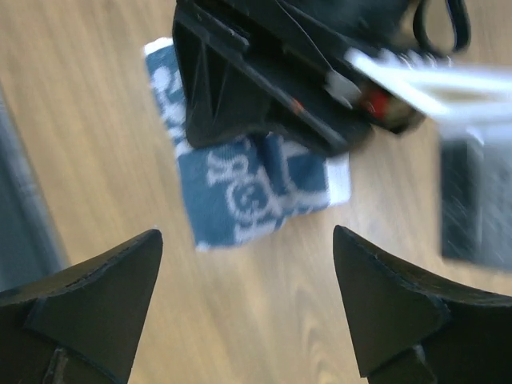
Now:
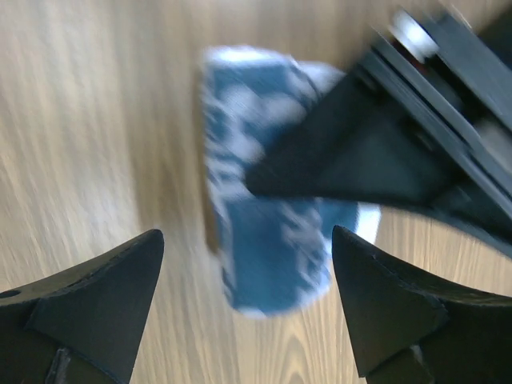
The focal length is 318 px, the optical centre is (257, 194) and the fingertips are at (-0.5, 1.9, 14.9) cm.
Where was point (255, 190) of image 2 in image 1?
[193, 143]
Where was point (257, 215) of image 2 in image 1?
[197, 162]
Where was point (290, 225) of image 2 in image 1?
[217, 169]
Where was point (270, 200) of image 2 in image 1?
[204, 148]
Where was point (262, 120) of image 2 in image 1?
[176, 86]
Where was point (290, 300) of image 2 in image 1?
[228, 236]
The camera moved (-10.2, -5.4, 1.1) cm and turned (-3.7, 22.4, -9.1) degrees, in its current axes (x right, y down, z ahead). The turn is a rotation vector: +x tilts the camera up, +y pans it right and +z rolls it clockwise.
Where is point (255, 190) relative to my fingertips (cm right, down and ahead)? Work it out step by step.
Match in image 1: (193, 143)
Lens distortion: small
Corrected for the turn = (193, 143) rotated by (3.7, -22.4, 9.1) degrees = (56, 88)
Shift in x = 56 − 255 = -199 px
Pixels from centre = 56 − 257 = -201 px
Depth = (focal length × move right − pixels from centre × move ahead) ÷ shift = (318 × (-10.2) − (-201) × 1.1) ÷ (-199) = (-3243.6 − (-221.1)) ÷ (-199) = -3022.5 ÷ (-199) = 15.2 cm
Right of the camera = (x − centre x) × depth ÷ focal length = (255 − 257) × 15.2 ÷ 318 = -0.1 cm
Down from the camera = (y − centre y) × depth ÷ focal length = (190 − 194) × 15.2 ÷ 318 = -0.2 cm
From the fingertips = (right, down, depth) − fingertips = (-0.1, -0.2, 15.2) − (-0.5, 1.9, 14.9) = (0.4, -2.1, 0.3) cm
Between the fingers? no
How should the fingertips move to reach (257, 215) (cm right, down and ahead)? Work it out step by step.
Match in image 1: (197, 162)
Lens distortion: small
Corrected for the turn = (197, 162) rotated by (3.7, -22.4, 9.1) degrees = (58, 112)
Shift in x = 58 − 257 = -199 px
Pixels from centre = 58 − 257 = -199 px
Depth = (focal length × move right − pixels from centre × move ahead) ÷ shift = (318 × (-10.2) − (-199) × 1.1) ÷ (-199) = (-3243.6 − (-218.9)) ÷ (-199) = -3024.7 ÷ (-199) = 15.2 cm
Right of the camera = (x − centre x) × depth ÷ focal length = (257 − 257) × 15.2 ÷ 318 = 0.0 cm
Down from the camera = (y − centre y) × depth ÷ focal length = (215 − 194) × 15.2 ÷ 318 = 1.0 cm
From the fingertips = (right, down, depth) − fingertips = (0.0, 1.0, 15.2) − (-0.5, 1.9, 14.9) = (0.5, -0.9, 0.3) cm
Between the fingers? maybe
